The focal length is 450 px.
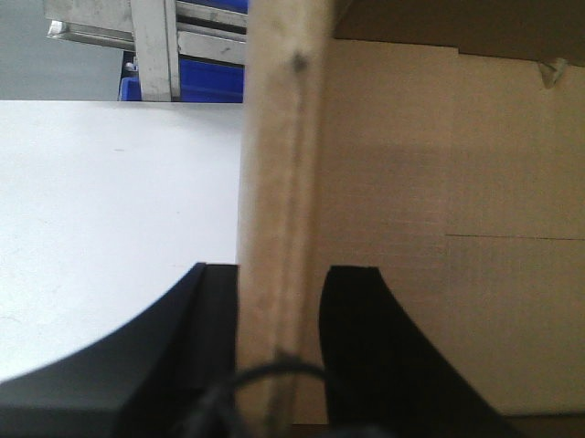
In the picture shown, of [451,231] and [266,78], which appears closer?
[266,78]

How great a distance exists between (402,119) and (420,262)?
101 millimetres

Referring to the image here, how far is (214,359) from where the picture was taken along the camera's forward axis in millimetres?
81

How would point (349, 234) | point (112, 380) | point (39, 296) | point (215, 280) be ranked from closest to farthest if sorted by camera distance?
point (112, 380)
point (215, 280)
point (349, 234)
point (39, 296)

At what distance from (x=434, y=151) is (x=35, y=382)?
0.301 m

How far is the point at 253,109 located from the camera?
0.066 meters

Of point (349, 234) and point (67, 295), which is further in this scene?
point (67, 295)

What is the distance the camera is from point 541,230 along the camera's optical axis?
1.101 feet

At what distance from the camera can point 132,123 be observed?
65.0 cm

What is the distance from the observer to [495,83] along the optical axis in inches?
12.97

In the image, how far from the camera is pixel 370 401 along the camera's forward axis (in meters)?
0.078

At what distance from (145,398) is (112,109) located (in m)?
0.658

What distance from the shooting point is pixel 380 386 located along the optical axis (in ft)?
0.254

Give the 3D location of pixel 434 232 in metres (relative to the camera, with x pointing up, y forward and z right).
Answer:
(-0.024, 0.321, 0.108)

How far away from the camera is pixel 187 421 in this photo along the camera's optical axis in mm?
76

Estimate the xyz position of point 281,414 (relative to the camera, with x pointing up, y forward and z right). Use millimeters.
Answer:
(-35, 74, 0)

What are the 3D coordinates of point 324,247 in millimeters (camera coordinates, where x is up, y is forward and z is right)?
(-33, 304, 29)

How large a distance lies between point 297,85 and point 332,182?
25.1cm

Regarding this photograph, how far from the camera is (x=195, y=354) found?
8.2 cm

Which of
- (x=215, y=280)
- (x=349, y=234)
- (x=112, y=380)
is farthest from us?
(x=349, y=234)

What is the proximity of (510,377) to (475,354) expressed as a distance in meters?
0.030

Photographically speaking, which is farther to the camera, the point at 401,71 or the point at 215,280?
the point at 401,71
